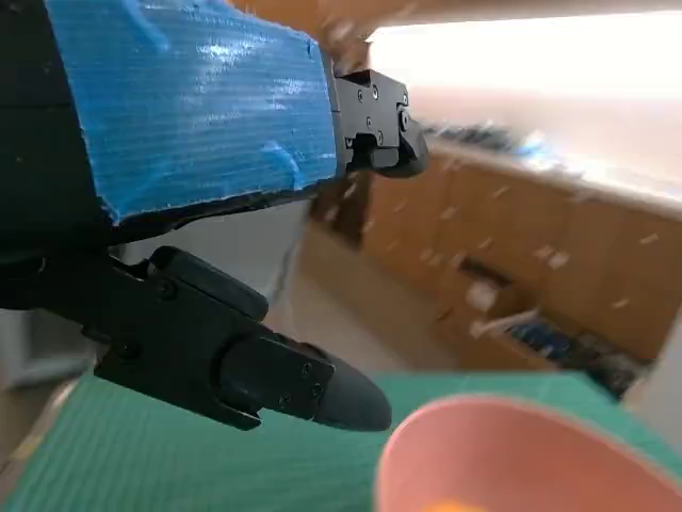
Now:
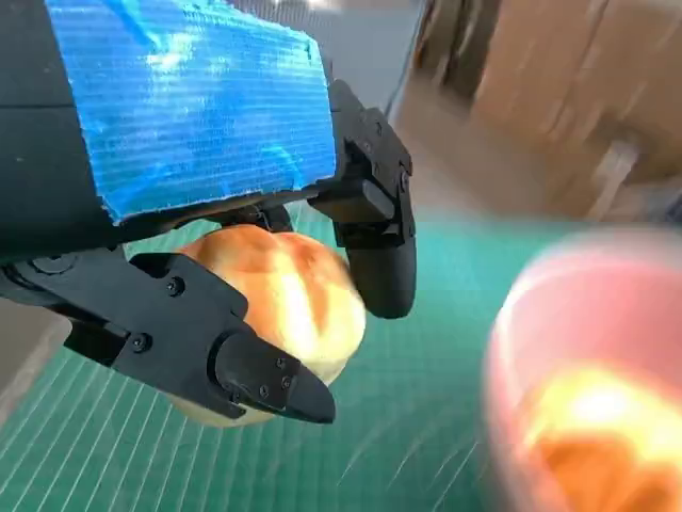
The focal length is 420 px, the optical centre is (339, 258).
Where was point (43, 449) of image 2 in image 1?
out of view
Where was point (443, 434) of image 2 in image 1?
out of view
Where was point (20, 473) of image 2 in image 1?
out of view
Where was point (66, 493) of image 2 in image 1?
out of view
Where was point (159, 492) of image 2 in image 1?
out of view
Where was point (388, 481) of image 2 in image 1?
out of view
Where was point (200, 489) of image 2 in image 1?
out of view
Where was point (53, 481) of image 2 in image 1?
out of view
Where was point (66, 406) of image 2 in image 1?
out of view
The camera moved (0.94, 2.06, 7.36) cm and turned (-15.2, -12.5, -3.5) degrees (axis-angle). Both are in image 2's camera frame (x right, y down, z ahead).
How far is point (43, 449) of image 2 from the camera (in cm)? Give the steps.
Match in image 1: out of view, so can't triangulate
Depth ≈ 20.2 cm
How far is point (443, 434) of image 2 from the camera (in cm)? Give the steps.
Match in image 1: out of view, so can't triangulate
Depth ≈ 23.4 cm
